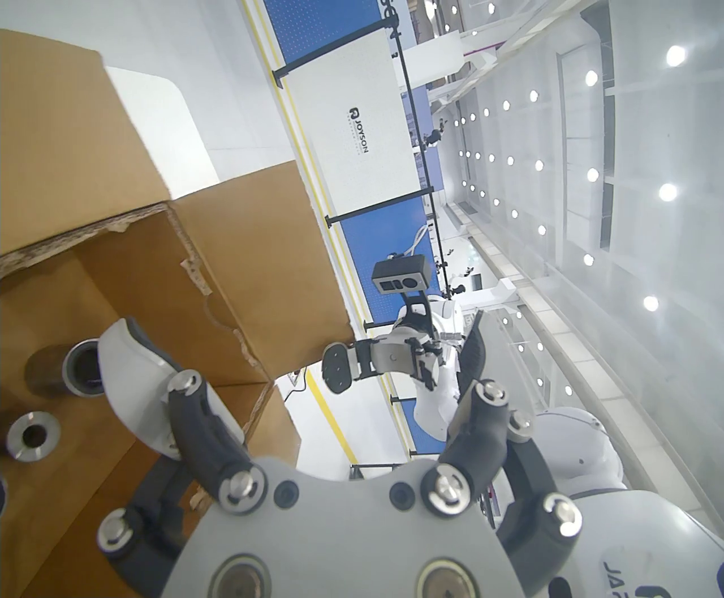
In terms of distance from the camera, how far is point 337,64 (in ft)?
7.57

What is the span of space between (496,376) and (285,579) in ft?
0.26

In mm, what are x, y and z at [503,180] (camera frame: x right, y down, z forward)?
(3588, -2808, 6011)

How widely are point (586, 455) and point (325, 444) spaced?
2063 millimetres

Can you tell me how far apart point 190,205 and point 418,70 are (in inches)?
182.86

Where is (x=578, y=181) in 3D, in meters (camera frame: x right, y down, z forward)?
(3.893, -2.049, 4.302)

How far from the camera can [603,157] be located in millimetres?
3753

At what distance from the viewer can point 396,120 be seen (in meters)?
2.44

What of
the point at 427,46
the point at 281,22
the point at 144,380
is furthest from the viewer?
the point at 427,46

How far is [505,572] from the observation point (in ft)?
0.15

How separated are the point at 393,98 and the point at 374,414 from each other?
3440mm

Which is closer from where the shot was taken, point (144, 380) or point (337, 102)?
point (144, 380)

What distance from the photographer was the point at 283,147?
2.39m

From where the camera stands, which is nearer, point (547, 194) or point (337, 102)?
point (337, 102)

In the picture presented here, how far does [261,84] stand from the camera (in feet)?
7.18

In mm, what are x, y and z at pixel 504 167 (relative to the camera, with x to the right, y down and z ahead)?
(3512, -3015, 5846)

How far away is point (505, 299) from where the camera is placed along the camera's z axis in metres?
6.07

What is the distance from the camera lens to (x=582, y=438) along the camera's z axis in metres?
0.38

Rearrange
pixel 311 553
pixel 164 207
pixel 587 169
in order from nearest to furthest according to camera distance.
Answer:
pixel 311 553, pixel 164 207, pixel 587 169

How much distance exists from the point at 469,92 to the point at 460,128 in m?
0.77

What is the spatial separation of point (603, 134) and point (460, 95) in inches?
123.79

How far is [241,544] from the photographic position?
0.160ft

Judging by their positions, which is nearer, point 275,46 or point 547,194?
point 275,46
